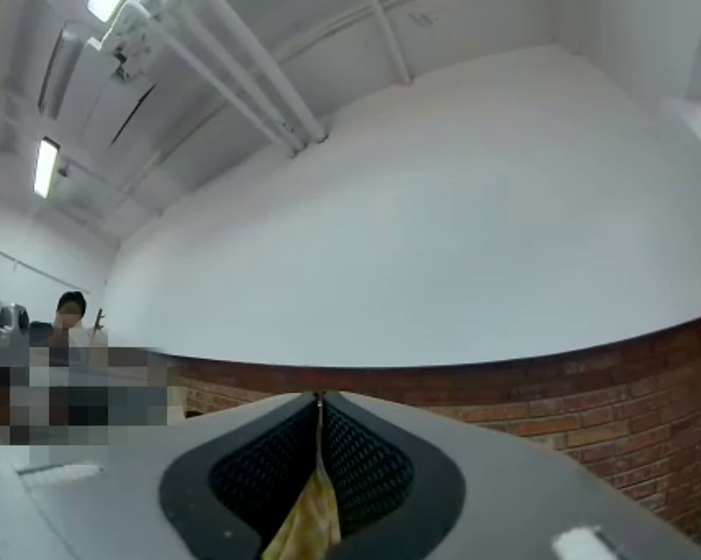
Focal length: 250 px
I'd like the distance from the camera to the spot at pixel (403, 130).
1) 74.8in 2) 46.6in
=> 2
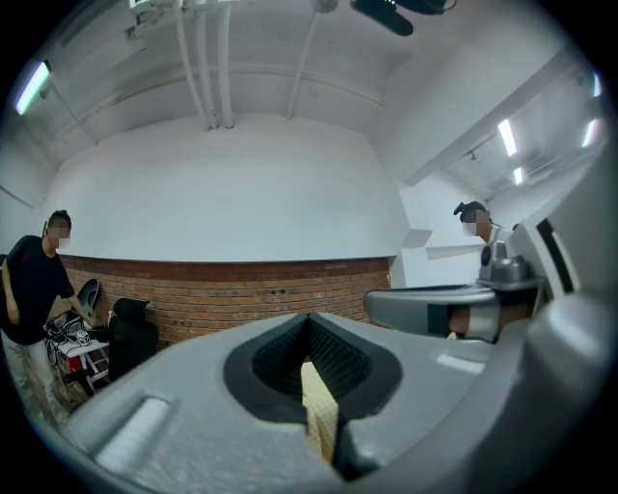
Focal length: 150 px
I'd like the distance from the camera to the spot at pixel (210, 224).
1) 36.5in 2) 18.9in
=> 1
